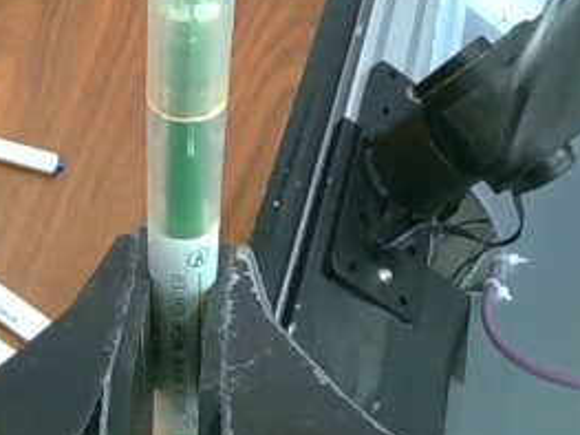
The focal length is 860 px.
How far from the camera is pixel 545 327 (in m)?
0.622

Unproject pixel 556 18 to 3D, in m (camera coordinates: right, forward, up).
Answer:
(0.041, 0.133, 0.031)

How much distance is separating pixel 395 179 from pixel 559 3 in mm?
418

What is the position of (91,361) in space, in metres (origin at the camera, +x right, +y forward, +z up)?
(-0.021, 0.092, -0.015)

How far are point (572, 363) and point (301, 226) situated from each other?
0.761 ft

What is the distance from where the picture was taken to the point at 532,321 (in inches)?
24.23

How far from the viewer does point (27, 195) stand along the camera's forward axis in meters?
0.419

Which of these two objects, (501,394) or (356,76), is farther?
(356,76)

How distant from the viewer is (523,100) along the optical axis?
133 mm

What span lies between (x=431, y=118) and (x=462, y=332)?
0.141 metres

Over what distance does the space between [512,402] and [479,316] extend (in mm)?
56

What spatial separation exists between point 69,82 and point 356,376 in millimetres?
227

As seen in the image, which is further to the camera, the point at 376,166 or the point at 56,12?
the point at 376,166

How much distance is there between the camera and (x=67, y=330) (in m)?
0.101

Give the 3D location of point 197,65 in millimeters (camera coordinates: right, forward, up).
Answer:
(-11, 97, 17)

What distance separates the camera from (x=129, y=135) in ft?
1.553

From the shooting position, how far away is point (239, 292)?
0.116 meters

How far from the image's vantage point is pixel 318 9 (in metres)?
0.641

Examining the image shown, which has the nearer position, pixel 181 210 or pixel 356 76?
pixel 181 210

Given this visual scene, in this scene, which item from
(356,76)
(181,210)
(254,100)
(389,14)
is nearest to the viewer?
(181,210)

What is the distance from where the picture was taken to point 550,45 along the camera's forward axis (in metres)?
0.132

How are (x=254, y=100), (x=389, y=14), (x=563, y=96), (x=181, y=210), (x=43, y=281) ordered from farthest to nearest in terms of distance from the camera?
(x=389, y=14), (x=254, y=100), (x=43, y=281), (x=563, y=96), (x=181, y=210)

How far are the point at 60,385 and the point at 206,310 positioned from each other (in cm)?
4.0
